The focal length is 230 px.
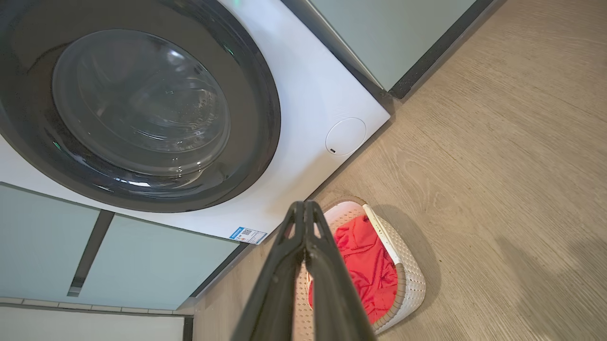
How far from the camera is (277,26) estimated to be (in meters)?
0.414

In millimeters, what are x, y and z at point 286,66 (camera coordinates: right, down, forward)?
(-30, -204, 459)

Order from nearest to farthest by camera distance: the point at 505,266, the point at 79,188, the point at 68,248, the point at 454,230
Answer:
the point at 505,266 < the point at 454,230 < the point at 79,188 < the point at 68,248

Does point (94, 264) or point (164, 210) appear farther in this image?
point (94, 264)

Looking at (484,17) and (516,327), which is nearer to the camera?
(516,327)

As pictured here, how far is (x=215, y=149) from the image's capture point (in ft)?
1.767

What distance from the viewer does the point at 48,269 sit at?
26.05 inches

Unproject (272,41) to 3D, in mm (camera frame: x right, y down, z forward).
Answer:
(-52, -236, 426)

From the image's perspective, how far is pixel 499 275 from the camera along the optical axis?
35.7cm

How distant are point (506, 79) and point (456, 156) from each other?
0.186 m

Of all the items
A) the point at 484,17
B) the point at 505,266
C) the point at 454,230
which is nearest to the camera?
the point at 505,266

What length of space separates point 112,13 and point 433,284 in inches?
26.76

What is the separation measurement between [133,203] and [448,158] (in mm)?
716

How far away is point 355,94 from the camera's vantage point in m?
0.541

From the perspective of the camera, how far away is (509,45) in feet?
1.575

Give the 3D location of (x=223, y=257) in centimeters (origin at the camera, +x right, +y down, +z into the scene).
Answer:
(-28.4, 32.2, 85.6)

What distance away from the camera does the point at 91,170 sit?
0.475 meters

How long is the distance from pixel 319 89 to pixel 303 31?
0.393ft

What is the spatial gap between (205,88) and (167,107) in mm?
91

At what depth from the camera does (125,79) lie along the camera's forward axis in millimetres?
411

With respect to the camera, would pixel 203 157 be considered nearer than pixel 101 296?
Yes

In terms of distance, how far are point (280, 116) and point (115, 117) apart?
322 mm

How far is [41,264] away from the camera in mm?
639
